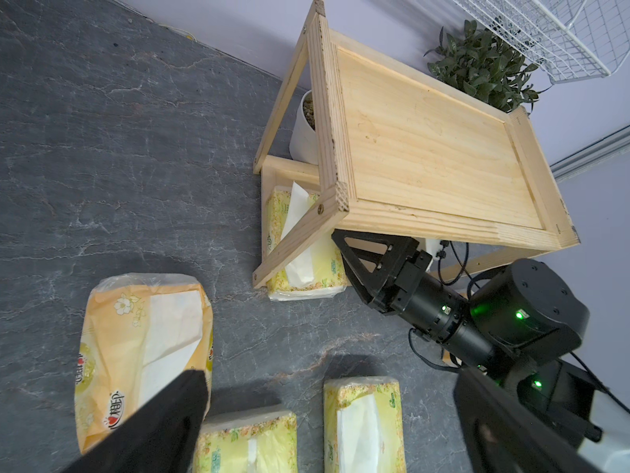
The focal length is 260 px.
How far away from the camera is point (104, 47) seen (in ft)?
1.223

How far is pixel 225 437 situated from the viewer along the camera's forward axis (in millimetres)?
253

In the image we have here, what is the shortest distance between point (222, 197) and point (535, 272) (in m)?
0.357

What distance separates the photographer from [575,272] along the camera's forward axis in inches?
25.42

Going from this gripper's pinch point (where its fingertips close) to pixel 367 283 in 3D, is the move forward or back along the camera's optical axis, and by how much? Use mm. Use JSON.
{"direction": "forward", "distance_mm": 167}

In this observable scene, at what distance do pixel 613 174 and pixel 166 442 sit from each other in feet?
3.185

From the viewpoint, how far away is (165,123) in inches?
14.72

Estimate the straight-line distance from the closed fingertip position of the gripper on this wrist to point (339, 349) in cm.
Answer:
29.7

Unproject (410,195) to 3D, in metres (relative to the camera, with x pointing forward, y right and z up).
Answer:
(0.215, 0.080, 0.032)

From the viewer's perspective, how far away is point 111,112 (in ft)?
1.145

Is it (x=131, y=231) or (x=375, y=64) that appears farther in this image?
(x=131, y=231)

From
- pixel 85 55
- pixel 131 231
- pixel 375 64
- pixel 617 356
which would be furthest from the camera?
pixel 617 356

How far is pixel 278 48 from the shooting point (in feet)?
1.545

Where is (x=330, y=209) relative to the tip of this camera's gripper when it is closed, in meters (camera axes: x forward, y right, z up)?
(0.080, 0.007, 0.066)

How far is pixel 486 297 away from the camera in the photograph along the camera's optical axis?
0.224 metres

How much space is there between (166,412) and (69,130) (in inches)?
15.17

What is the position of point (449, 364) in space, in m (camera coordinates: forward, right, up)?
(0.437, 0.226, -0.199)

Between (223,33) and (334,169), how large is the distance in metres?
0.419

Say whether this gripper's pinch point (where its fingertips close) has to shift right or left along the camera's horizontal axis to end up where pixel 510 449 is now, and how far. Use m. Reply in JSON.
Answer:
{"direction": "right", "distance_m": 0.047}

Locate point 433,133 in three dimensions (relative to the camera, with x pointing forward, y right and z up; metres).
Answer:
(0.260, 0.119, 0.097)

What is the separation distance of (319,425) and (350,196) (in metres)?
0.289

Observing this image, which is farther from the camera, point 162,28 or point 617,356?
point 617,356

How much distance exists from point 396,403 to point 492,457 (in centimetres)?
30.2

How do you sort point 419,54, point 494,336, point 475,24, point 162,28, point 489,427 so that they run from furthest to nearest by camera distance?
1. point 419,54
2. point 162,28
3. point 475,24
4. point 494,336
5. point 489,427

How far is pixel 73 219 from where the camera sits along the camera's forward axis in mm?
297

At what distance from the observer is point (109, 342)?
249 millimetres

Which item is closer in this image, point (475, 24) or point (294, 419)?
point (294, 419)
